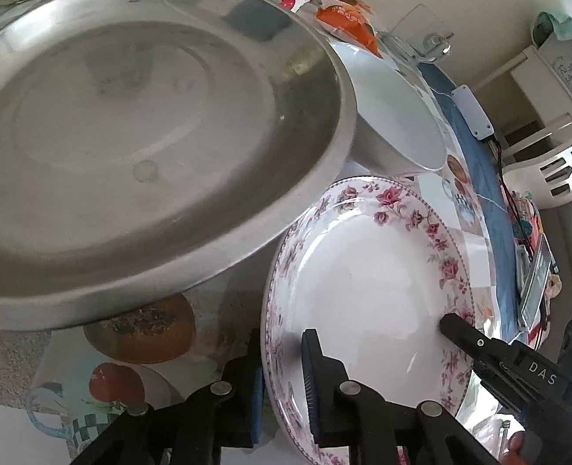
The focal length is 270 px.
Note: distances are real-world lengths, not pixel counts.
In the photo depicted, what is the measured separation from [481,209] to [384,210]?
0.24 meters

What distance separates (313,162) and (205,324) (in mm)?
83

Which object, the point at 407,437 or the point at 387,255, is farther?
the point at 387,255

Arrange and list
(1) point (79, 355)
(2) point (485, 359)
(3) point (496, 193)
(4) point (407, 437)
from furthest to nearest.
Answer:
1. (3) point (496, 193)
2. (2) point (485, 359)
3. (1) point (79, 355)
4. (4) point (407, 437)

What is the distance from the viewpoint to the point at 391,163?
14.4cm

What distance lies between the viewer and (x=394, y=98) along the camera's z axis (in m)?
0.19

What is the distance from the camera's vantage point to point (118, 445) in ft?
0.14

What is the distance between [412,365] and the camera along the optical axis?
15.0 centimetres

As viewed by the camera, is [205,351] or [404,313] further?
[404,313]

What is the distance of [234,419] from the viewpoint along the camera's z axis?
0.198 feet

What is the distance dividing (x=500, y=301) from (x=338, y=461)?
307 millimetres

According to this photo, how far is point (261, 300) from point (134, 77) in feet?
0.46

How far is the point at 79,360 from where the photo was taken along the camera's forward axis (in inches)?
3.20

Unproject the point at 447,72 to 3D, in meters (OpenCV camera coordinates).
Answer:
(0.386, -0.403, 0.480)

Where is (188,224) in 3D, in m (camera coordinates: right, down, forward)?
(-0.034, -0.003, 0.089)

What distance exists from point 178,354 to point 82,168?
0.09 m

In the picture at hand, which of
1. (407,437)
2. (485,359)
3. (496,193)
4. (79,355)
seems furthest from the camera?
(496,193)

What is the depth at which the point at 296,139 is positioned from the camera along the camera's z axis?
11.4cm

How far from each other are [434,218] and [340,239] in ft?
0.26

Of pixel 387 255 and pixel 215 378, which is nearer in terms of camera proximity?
pixel 215 378

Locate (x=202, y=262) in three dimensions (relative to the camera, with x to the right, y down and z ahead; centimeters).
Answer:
(-1.9, 0.7, 5.8)

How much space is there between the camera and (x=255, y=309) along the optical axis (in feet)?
0.41

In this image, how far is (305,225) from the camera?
0.438 feet
